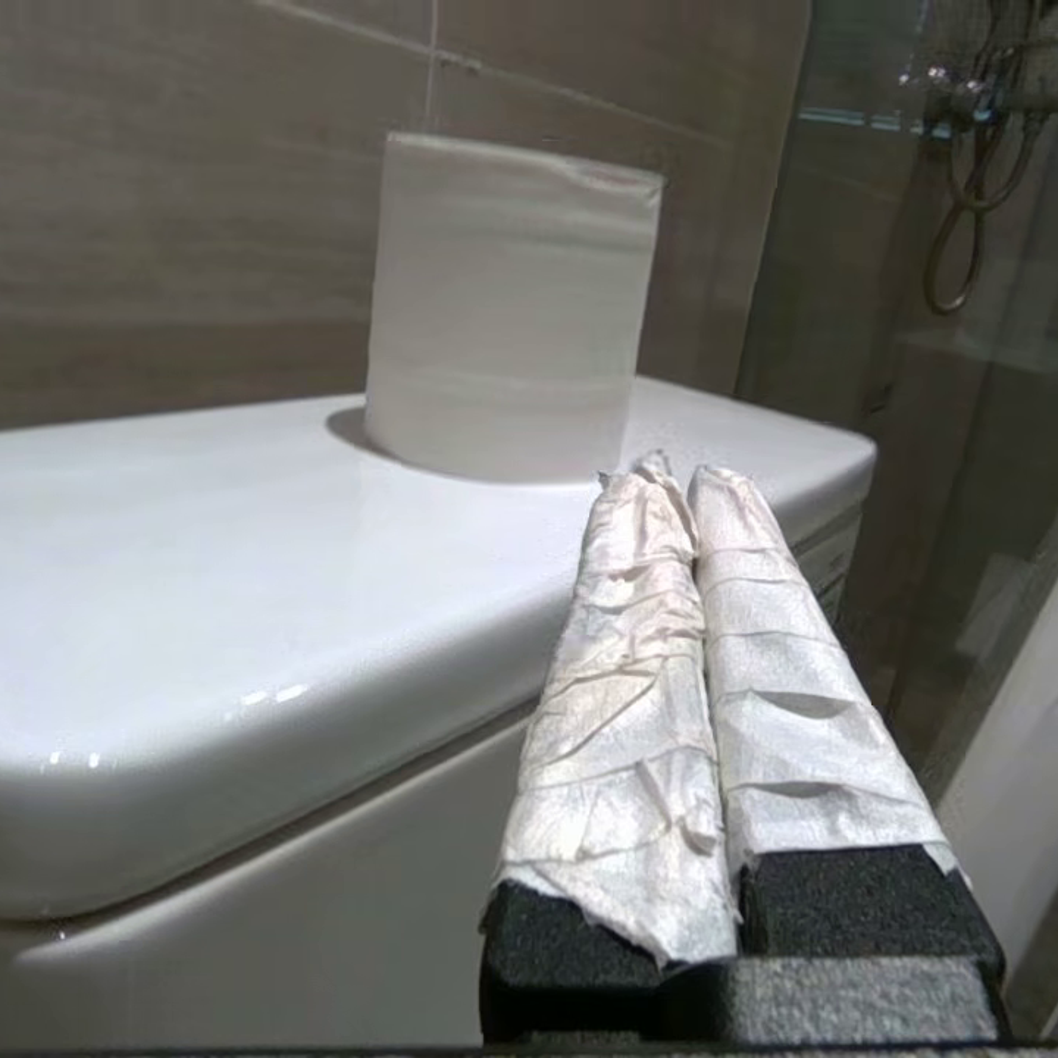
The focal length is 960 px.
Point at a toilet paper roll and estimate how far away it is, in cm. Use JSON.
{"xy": [507, 303], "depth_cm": 28.6}
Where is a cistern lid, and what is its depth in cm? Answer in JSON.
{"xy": [162, 588], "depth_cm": 19.0}
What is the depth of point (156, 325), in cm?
38.1
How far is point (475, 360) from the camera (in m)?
0.289
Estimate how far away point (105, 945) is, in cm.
14.4
